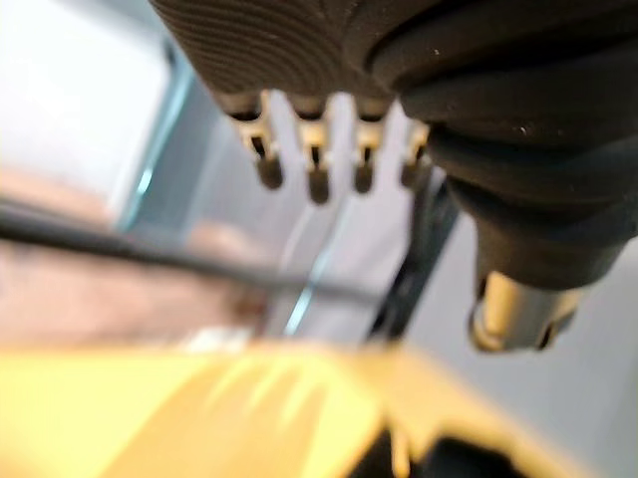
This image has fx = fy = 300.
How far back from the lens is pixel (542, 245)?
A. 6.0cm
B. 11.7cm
A

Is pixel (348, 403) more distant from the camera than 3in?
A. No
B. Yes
B

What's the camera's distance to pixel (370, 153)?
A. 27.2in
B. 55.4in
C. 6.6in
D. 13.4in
C

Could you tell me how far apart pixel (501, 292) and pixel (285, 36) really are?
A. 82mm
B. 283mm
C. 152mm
A

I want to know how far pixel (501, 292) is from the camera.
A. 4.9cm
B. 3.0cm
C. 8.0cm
C

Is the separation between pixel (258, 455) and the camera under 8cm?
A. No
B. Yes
A

